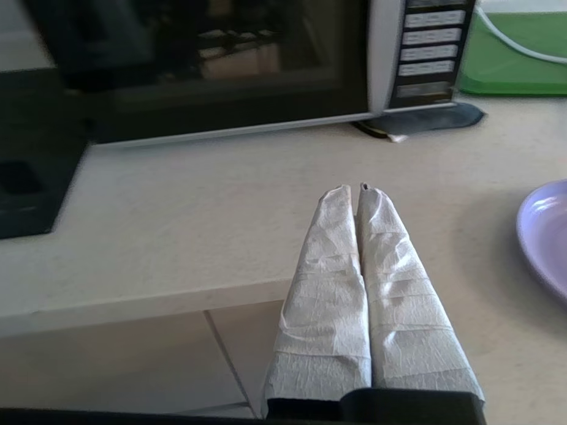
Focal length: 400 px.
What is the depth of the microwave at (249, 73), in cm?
48.1
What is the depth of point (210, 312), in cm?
41.0
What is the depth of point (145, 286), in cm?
40.0
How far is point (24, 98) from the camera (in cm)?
67.0
